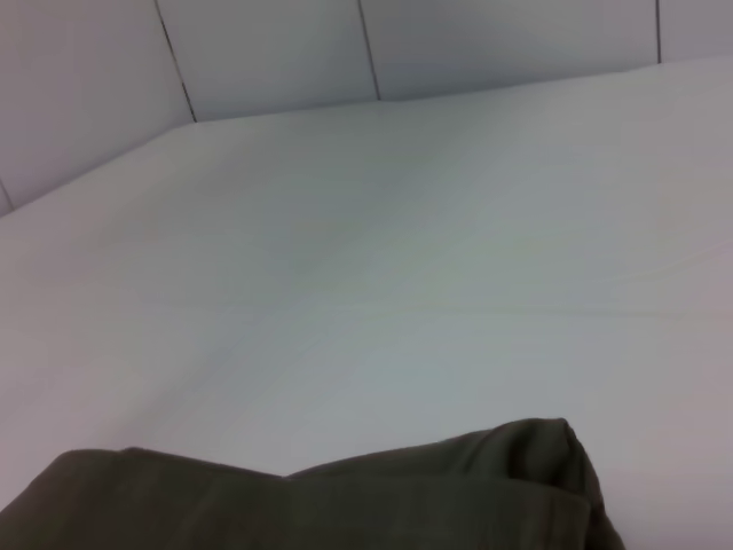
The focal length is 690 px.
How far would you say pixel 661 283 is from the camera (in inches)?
16.68

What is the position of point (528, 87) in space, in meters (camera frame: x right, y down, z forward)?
(0.207, -0.255, 0.933)

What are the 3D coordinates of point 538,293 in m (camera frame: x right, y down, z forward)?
(0.106, 0.010, 0.445)

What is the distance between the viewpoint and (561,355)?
0.381 metres

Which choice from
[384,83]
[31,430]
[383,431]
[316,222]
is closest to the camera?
[383,431]

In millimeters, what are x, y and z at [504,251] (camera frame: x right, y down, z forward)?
(97, -20, 511)

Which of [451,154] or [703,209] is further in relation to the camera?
[451,154]

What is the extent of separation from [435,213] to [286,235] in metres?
0.140

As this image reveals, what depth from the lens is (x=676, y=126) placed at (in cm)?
66.9

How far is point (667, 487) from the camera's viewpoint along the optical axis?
0.933ft

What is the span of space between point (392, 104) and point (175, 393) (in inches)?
26.83

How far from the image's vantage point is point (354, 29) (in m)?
1.014

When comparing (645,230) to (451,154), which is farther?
(451,154)

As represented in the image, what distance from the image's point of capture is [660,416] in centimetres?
32.2

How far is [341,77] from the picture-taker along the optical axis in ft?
3.473

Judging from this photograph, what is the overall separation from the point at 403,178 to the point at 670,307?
14.23 inches

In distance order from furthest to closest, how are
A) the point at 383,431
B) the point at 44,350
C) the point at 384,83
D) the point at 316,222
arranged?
the point at 384,83
the point at 316,222
the point at 44,350
the point at 383,431

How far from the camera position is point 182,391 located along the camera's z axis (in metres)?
0.436

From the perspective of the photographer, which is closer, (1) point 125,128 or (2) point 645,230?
(2) point 645,230

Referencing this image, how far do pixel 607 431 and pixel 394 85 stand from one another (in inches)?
31.38

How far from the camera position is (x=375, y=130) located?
0.912 meters

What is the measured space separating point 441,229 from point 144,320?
0.247 m

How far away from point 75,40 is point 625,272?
2.904 ft
